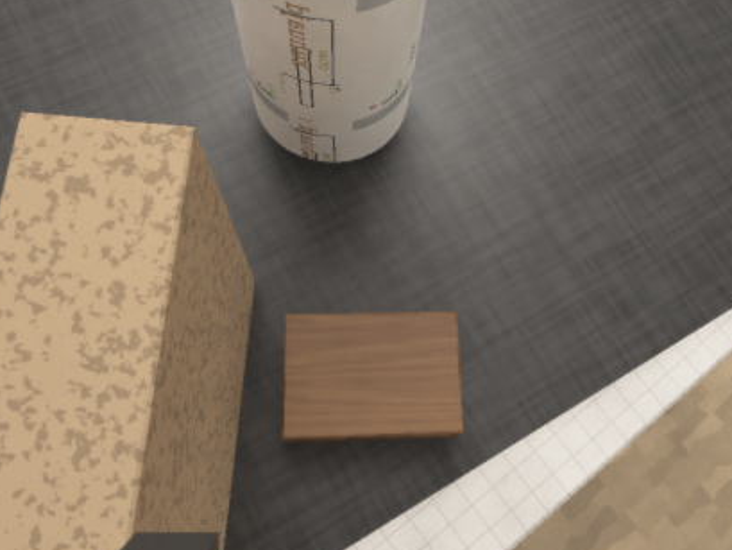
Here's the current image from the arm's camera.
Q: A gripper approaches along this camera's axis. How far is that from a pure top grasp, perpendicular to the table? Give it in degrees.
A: 17
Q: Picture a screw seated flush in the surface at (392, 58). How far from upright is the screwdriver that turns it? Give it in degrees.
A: 90
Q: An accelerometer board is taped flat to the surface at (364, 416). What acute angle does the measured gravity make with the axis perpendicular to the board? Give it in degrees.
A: 0
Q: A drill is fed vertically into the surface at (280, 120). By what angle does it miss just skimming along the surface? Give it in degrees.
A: 0
